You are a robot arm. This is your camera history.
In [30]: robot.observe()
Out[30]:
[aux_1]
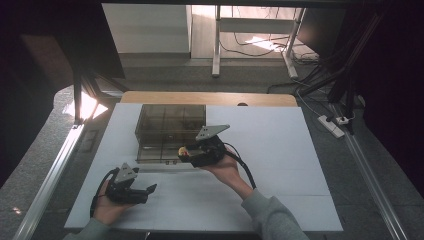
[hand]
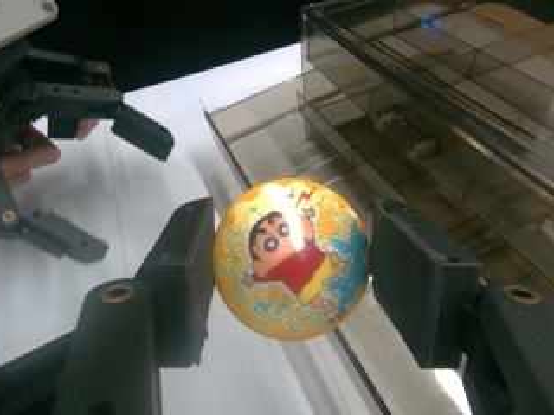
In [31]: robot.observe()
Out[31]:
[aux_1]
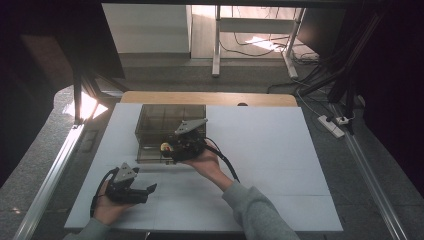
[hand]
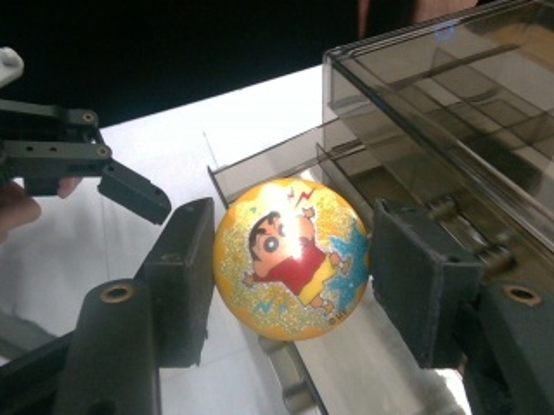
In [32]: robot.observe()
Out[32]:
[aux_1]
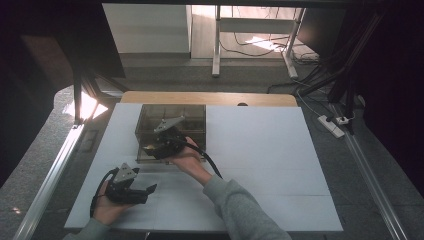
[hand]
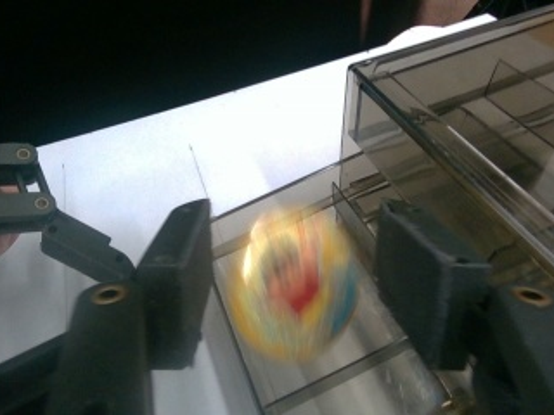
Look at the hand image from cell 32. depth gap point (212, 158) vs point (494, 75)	11 cm
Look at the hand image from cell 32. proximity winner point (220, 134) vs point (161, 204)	Point (161, 204)
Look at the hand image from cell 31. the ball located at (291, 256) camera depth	8 cm
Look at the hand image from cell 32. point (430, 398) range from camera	16 cm
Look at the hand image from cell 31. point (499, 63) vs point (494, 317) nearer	Point (494, 317)
